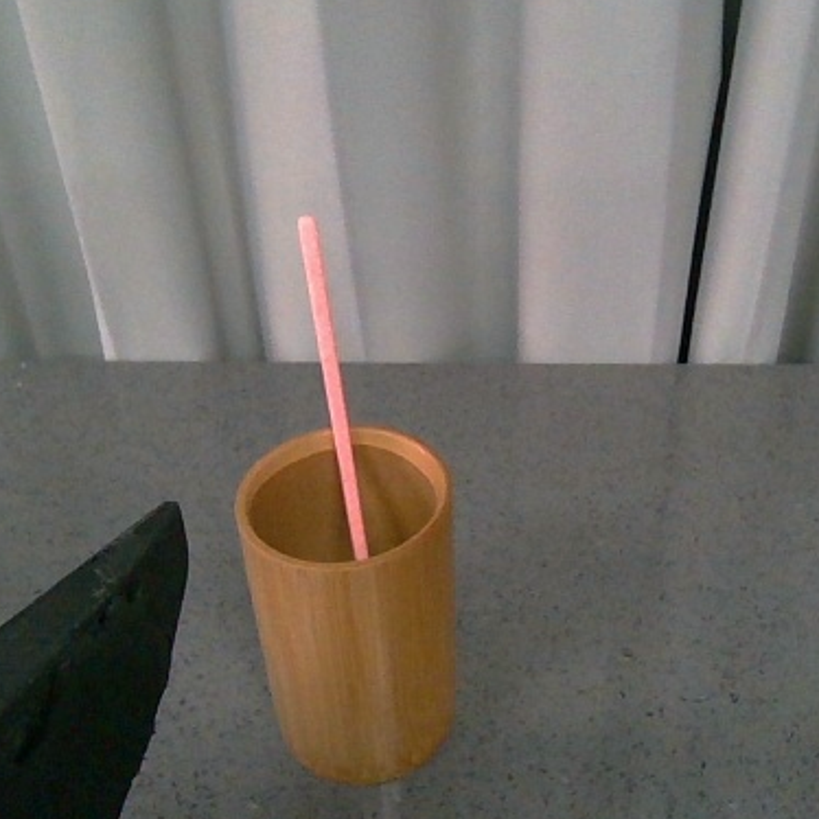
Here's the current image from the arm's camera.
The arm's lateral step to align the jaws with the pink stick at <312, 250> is 2.6 in left.
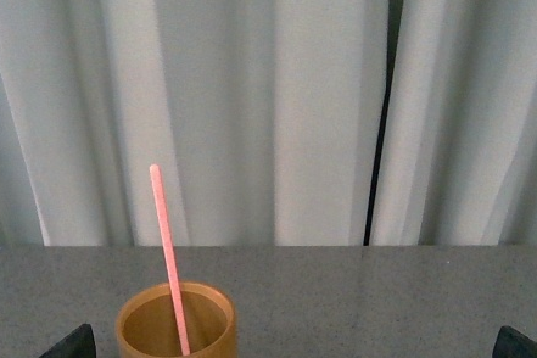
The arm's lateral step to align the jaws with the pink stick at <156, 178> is 2.9 in left.
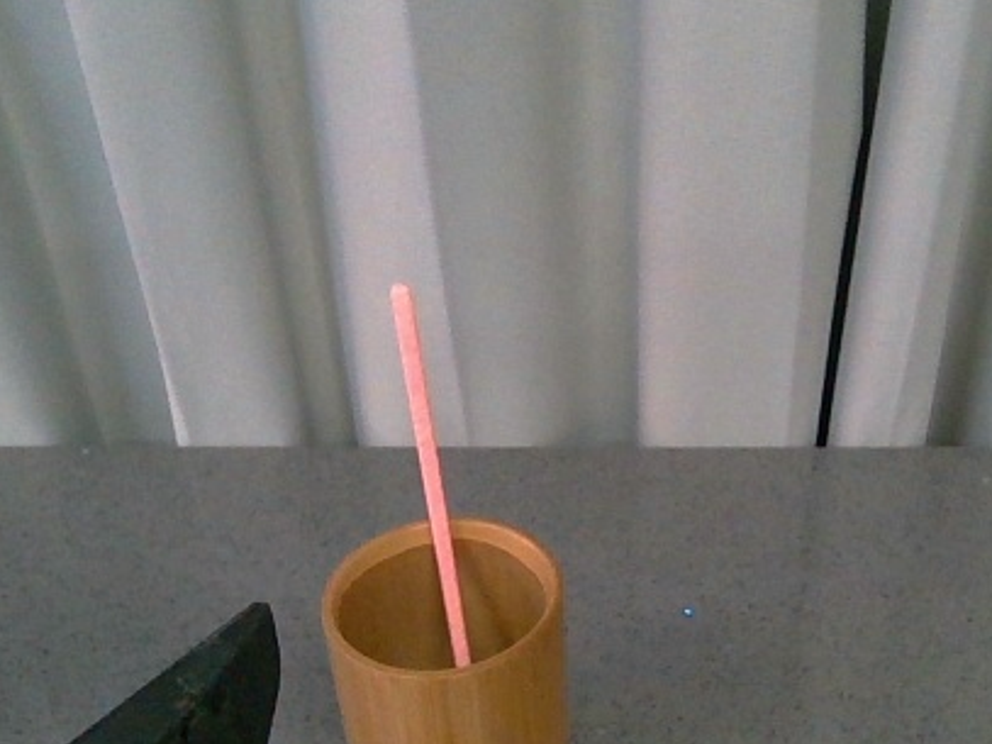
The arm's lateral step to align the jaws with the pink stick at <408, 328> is 2.8 in left.
